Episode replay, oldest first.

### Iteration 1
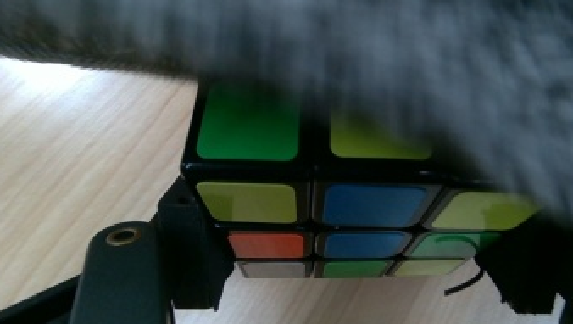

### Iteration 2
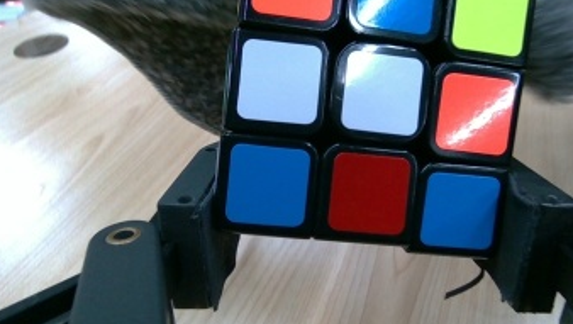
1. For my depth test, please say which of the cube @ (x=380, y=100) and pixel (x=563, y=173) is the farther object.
Pixel (x=563, y=173) is the farther one.
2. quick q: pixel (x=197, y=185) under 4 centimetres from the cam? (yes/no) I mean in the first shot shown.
No
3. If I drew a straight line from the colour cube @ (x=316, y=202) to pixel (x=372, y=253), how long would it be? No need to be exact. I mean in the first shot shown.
I get 3 centimetres.
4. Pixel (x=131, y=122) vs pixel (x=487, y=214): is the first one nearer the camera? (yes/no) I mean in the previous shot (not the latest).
No
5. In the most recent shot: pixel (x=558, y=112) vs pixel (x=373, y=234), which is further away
It would be pixel (x=558, y=112).
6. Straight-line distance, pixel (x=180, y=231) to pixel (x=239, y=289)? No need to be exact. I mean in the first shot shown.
About 7 centimetres.
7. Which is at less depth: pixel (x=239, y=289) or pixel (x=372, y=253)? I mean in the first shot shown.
Pixel (x=372, y=253).
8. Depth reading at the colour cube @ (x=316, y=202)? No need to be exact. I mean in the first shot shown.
6 centimetres from the camera.
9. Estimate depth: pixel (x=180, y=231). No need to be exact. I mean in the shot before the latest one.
About 7 centimetres from the camera.
